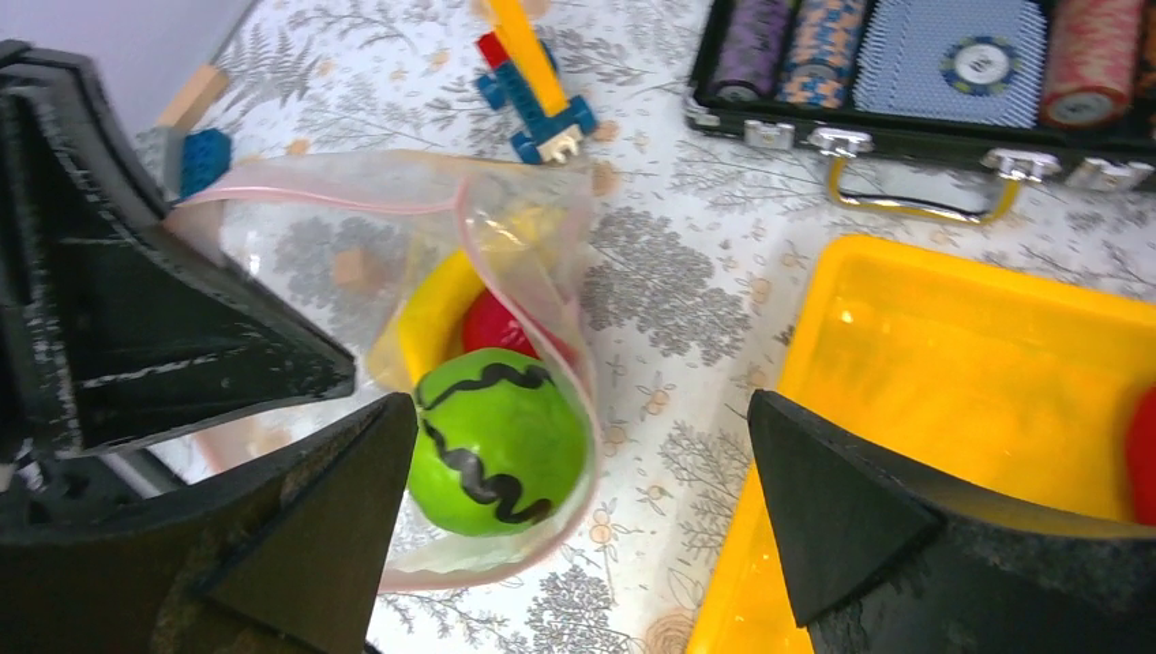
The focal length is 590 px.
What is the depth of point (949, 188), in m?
0.362
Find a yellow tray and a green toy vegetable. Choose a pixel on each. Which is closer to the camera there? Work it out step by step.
Yellow tray: pixel (976, 364), depth: about 33.2 cm
Green toy vegetable: pixel (499, 450), depth: about 21.9 cm
Compare the depths: 21.9 < 33.2
Closer to the camera: green toy vegetable
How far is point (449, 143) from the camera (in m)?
0.469
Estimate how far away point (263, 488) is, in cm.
8.5
